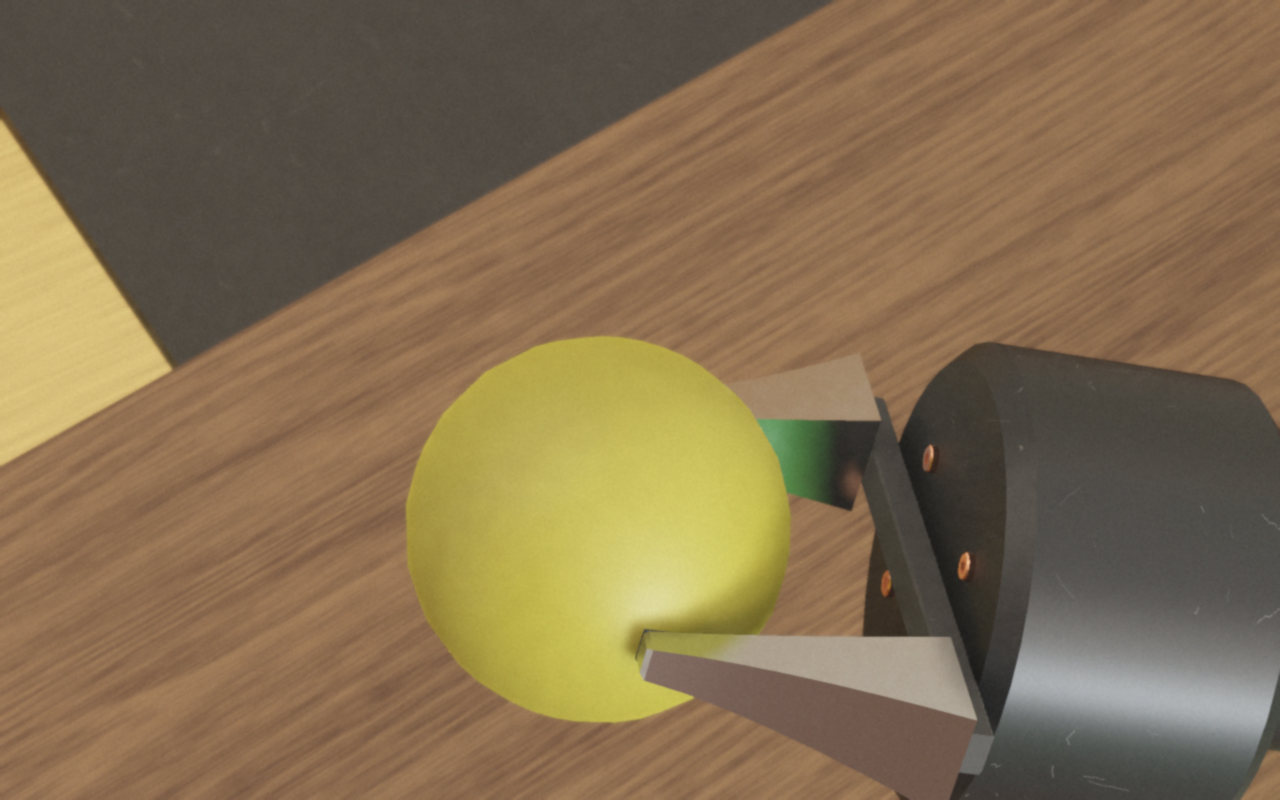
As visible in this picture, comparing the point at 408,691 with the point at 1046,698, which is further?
the point at 408,691

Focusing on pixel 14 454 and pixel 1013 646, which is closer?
pixel 1013 646

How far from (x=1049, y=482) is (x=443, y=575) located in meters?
0.10

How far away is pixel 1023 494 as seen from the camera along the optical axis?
694 millimetres

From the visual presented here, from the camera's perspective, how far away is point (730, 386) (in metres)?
0.76

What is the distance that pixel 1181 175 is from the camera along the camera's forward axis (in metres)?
1.12

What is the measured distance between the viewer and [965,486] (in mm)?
718

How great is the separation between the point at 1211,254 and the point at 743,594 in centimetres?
43.9

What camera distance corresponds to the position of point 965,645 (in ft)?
2.31

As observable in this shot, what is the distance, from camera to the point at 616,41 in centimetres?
227.3

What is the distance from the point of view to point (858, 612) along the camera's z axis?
3.355 ft

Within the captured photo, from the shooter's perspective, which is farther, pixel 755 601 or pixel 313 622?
pixel 313 622

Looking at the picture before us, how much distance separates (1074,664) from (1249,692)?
1.25 inches

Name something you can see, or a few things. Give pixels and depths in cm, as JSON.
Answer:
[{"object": "ball", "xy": [593, 523], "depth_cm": 68.2}]

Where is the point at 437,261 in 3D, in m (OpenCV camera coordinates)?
(-0.051, -0.035, 1.045)

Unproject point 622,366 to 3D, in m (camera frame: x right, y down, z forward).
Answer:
(-0.003, -0.006, 0.698)

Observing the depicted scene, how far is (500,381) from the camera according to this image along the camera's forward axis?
2.300 feet

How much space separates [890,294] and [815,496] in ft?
1.05
